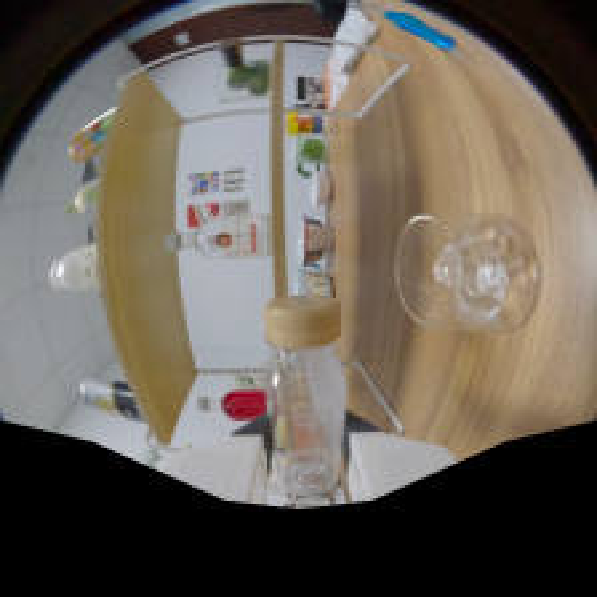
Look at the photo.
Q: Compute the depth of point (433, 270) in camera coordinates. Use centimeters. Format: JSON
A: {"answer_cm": 14.8}
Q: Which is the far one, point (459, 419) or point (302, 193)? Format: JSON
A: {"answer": "point (302, 193)"}
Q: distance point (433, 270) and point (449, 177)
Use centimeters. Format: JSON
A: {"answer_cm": 10.1}
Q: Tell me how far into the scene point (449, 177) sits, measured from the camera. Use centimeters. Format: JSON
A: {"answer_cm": 15.8}
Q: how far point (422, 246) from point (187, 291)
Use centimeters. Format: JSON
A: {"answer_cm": 218.1}
